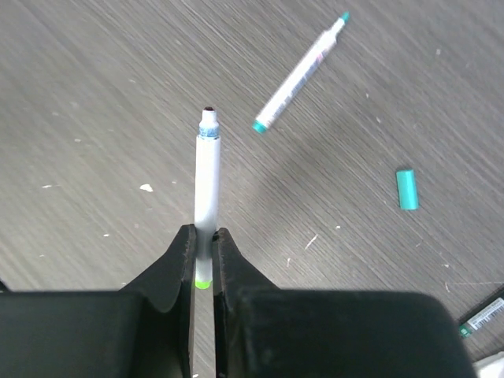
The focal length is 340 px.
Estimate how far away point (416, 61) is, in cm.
25.8
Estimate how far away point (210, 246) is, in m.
0.117
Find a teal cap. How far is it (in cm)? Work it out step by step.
Location: (407, 190)
Opposite edges: (405, 169), (409, 210)
Size in pixels = sqrt((409 - 405)^2 + (210 - 169)^2) = 41 px
Physical size ≈ 3.2 cm
Depth = focal length * physical size / size in pixels = 340 * 3.2 / 41 = 26.5 cm
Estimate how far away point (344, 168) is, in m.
0.277
